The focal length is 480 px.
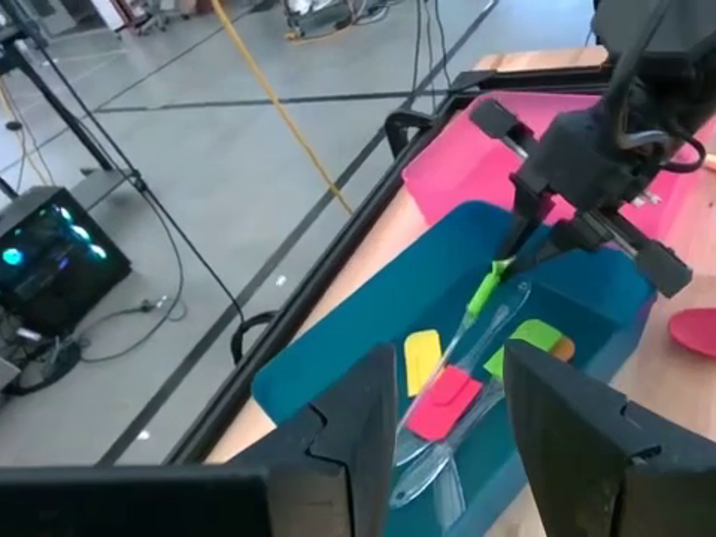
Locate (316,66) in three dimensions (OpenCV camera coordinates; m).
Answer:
(-0.313, -1.588, 3.850)

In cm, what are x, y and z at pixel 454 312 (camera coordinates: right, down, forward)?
(8.6, 3.9, 42.5)

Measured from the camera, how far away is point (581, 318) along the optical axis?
0.371m

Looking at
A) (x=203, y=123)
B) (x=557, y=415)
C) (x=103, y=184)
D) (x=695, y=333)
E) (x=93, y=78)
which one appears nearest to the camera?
(x=557, y=415)

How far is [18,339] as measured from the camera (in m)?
2.160

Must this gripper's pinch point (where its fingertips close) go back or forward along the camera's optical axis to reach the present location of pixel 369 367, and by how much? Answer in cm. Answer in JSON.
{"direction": "back", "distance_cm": 1.8}

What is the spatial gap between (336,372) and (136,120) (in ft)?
14.511

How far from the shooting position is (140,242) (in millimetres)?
2624

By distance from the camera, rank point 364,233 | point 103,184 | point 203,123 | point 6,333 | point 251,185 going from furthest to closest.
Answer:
point 203,123 → point 103,184 → point 251,185 → point 6,333 → point 364,233

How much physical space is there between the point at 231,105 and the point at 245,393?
144.80 inches

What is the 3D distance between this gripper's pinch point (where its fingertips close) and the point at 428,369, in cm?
28.6

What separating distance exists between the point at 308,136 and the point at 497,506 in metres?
2.862

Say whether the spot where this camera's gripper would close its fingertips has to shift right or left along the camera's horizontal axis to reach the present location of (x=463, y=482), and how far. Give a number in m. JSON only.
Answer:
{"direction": "right", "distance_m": 0.052}

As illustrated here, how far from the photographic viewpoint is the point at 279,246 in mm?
2156

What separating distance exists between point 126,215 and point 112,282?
2.182ft

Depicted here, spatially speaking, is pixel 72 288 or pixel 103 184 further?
pixel 103 184

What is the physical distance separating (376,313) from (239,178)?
8.355 ft

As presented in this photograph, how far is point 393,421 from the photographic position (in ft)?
0.304

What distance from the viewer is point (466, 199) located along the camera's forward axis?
45.9 cm

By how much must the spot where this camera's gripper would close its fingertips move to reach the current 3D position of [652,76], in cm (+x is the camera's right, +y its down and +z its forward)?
(13.8, -12.3, 13.6)

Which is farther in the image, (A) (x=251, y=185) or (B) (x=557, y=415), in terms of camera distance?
(A) (x=251, y=185)

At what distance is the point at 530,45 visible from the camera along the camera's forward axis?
9.402 ft

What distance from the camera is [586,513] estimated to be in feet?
0.215

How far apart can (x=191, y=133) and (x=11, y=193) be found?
48.80 inches

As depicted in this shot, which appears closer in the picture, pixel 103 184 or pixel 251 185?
pixel 251 185

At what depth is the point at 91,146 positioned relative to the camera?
3.112m

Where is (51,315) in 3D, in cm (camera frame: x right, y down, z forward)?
(-132.6, 20.6, 221.0)
